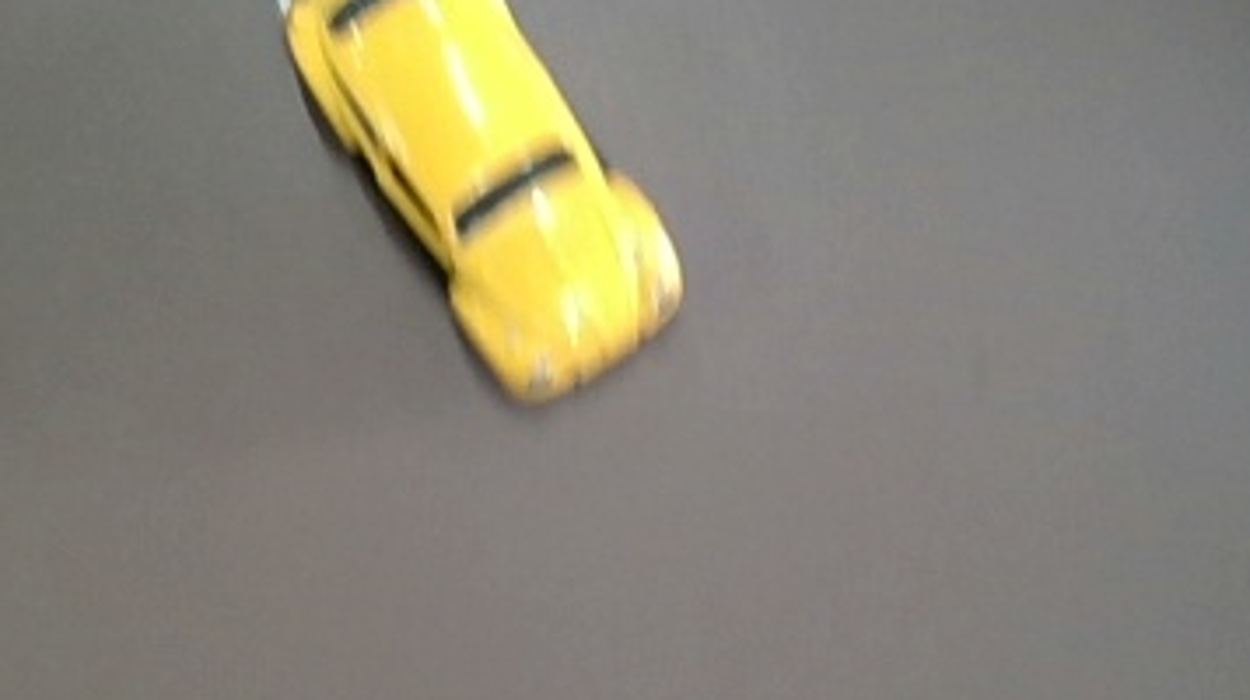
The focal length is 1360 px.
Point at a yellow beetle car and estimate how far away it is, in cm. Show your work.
Pixel: (414, 64)
Opposite edges: (389, 202), (558, 90)
Size in pixels = sqrt((558 - 389)**2 + (202 - 90)**2) = 203 px
Real size ~ 4.4 cm
Depth = focal length * real size / size in pixels = 1360 * 4.4 / 203 = 29.5 cm
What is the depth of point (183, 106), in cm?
30.9
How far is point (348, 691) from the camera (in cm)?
30.9
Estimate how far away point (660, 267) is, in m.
0.296
